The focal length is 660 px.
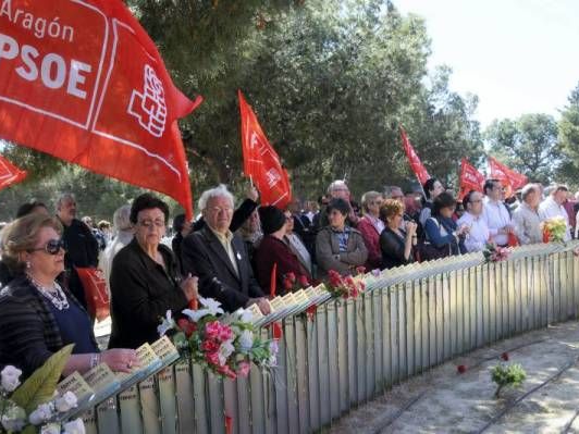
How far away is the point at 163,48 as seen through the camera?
22.4 ft

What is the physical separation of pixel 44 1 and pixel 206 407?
243 cm

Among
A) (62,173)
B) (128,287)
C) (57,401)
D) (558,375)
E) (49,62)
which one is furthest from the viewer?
(62,173)

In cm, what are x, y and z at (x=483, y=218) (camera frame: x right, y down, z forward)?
(268, 2, 917)

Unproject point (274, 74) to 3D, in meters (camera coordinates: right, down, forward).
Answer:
(-0.40, -3.89, 18.06)

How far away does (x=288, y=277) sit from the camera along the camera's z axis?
5.27m

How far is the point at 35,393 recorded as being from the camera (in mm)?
2339

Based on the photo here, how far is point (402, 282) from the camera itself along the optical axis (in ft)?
21.7

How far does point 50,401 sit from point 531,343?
7.43 m

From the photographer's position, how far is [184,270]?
4981 millimetres

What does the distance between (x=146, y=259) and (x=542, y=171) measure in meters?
81.8

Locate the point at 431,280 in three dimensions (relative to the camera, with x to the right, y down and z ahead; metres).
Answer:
(1.55, 0.69, 7.23)

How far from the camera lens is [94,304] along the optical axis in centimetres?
679

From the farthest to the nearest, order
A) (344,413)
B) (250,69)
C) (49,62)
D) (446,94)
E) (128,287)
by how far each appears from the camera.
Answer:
(446,94) > (250,69) > (344,413) > (128,287) > (49,62)

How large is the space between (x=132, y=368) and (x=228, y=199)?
2251 mm

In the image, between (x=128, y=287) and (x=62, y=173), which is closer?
(x=128, y=287)

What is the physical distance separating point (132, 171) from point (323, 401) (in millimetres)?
3092

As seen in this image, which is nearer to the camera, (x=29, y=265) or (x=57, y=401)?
(x=57, y=401)

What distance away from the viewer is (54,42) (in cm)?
308

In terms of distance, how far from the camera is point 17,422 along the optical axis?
2.30 metres

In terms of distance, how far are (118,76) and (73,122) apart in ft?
1.17

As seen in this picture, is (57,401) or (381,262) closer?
(57,401)

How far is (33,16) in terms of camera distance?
3.01 m
